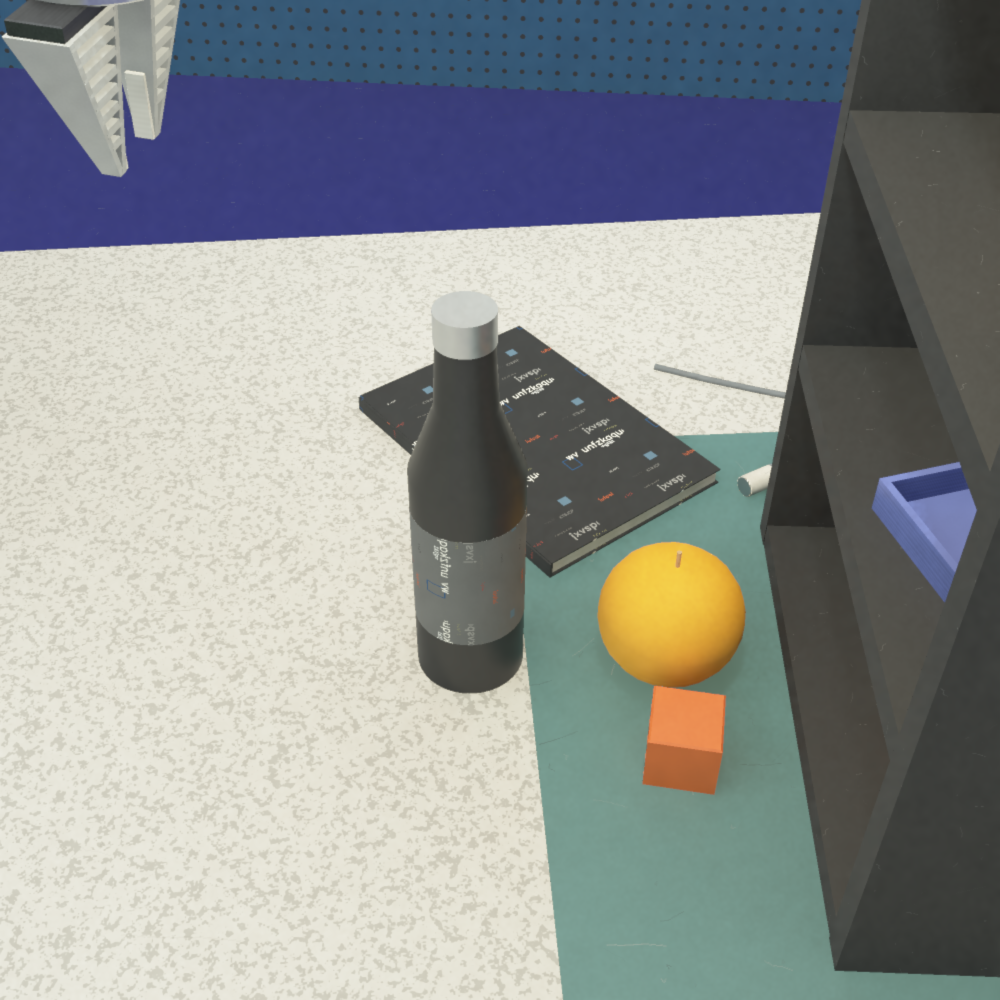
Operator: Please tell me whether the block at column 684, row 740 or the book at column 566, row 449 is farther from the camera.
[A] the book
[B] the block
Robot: A
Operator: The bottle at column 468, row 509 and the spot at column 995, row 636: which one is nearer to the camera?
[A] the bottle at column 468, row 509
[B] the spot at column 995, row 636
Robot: B
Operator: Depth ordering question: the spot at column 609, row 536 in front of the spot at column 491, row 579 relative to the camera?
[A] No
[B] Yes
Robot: A
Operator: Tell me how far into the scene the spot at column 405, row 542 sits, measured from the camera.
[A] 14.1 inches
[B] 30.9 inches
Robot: B
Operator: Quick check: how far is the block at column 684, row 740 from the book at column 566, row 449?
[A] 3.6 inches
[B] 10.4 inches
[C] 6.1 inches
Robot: B
